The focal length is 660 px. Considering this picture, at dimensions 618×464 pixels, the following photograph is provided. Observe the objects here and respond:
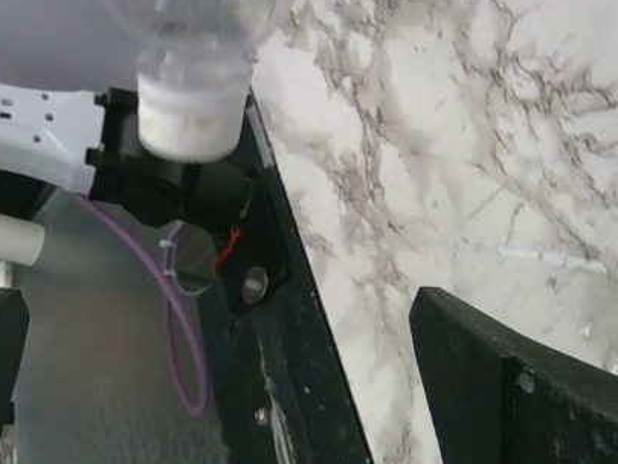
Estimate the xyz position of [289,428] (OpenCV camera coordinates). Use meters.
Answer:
(-0.015, 0.136, 0.465)

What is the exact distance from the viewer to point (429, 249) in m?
0.423

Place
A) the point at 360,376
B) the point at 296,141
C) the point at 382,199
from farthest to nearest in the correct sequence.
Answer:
the point at 296,141 → the point at 382,199 → the point at 360,376

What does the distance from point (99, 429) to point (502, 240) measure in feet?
1.486

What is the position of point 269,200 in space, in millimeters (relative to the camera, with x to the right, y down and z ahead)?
(-34, -26, 545)

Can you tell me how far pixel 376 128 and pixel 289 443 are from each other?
0.230 meters

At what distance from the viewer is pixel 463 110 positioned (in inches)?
17.09

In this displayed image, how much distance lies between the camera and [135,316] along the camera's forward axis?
657mm

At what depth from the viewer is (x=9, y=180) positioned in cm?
86.5

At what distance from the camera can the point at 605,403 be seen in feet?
0.274

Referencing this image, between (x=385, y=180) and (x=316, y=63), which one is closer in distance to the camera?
(x=385, y=180)

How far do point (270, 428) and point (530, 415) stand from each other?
40.4 cm

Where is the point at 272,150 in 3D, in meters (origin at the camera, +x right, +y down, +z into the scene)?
(-0.033, -0.071, 0.571)

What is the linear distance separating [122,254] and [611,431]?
68.2 cm

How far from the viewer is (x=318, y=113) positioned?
21.11 inches

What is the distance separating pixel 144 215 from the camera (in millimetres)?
496

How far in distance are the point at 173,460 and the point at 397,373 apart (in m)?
0.238

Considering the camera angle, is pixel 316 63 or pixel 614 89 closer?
pixel 614 89

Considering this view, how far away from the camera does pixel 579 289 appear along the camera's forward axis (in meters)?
0.350

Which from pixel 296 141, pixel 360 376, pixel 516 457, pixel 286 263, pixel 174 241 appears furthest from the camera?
pixel 174 241

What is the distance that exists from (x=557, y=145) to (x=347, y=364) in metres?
0.187

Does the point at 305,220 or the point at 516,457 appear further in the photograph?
the point at 305,220

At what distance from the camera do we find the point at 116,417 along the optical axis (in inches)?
24.82
